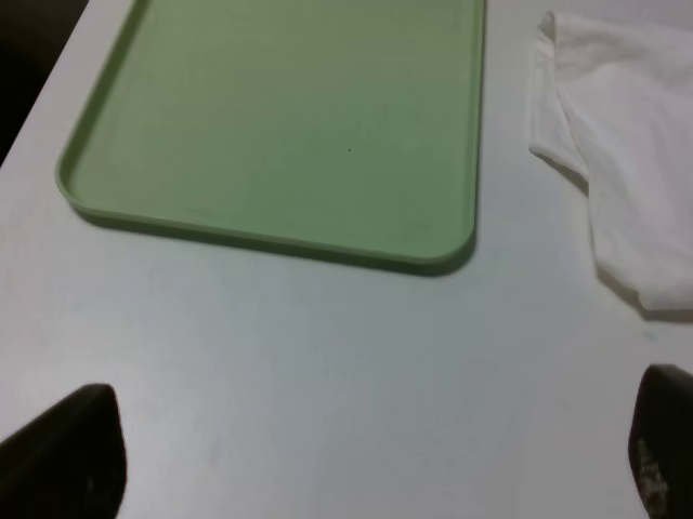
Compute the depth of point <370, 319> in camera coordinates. 14.8 in.
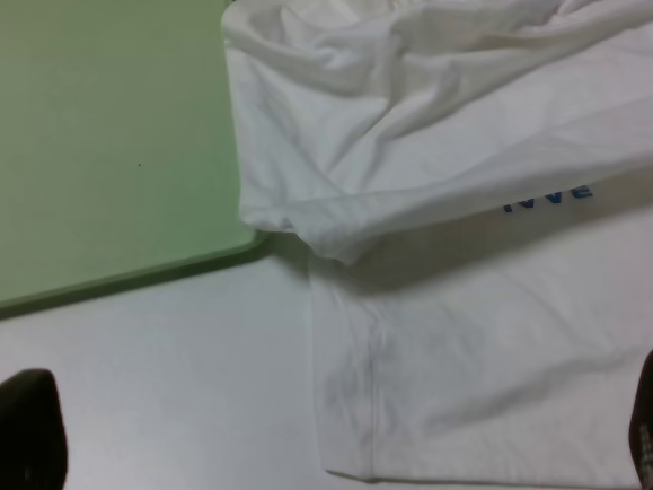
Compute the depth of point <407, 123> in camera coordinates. 17.4 in.
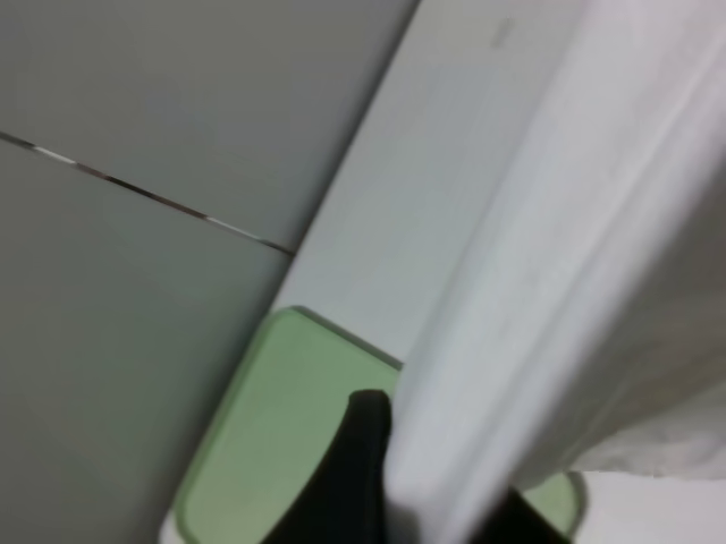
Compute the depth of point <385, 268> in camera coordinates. 27.5 in.
